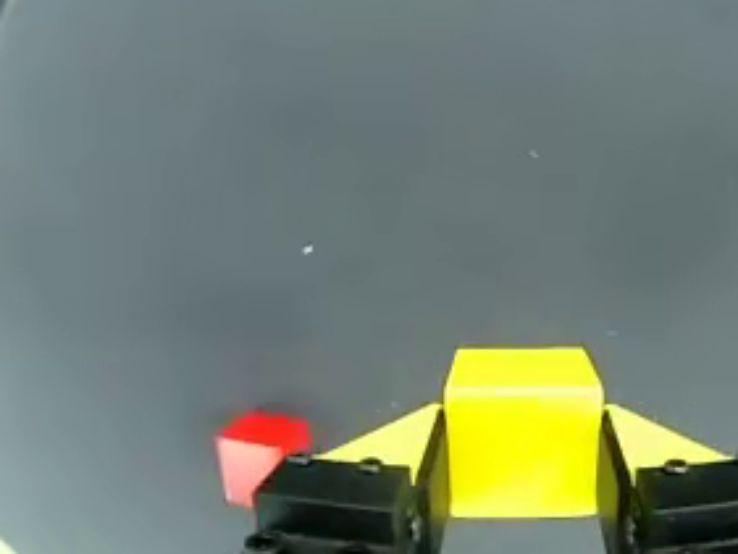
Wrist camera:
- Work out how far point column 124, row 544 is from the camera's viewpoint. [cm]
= 29
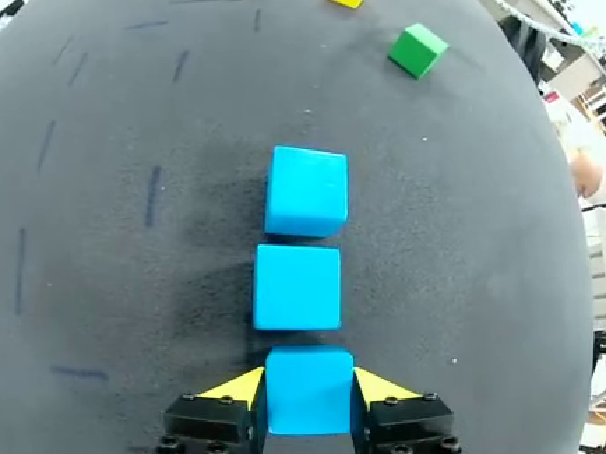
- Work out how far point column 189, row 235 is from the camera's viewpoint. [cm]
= 13
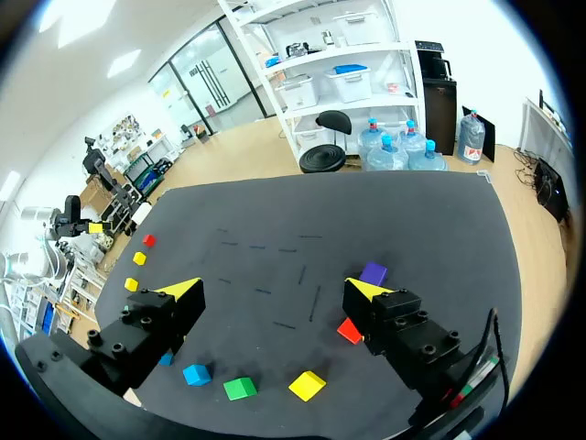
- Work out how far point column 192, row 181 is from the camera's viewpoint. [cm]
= 261
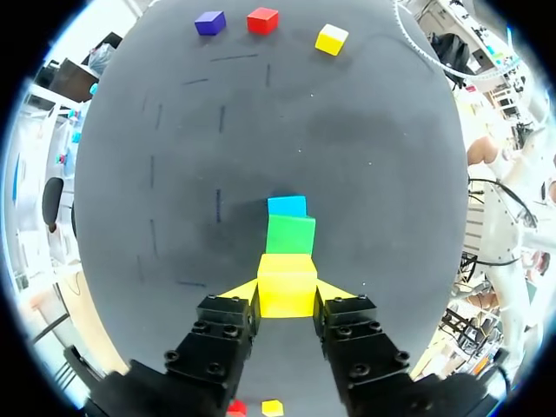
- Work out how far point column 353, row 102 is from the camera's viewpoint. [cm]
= 17
